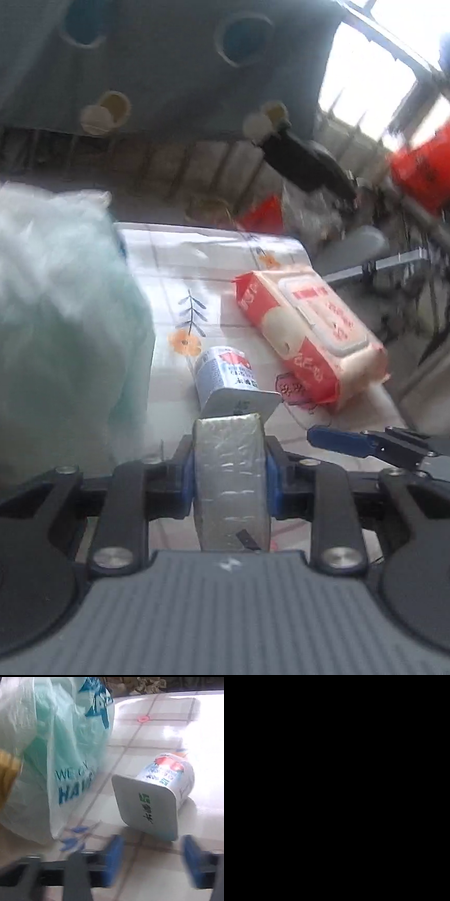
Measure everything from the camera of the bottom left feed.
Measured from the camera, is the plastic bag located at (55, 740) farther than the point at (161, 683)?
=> No
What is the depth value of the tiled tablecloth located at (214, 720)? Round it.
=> 33 centimetres
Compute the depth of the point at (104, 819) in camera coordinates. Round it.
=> 26 centimetres
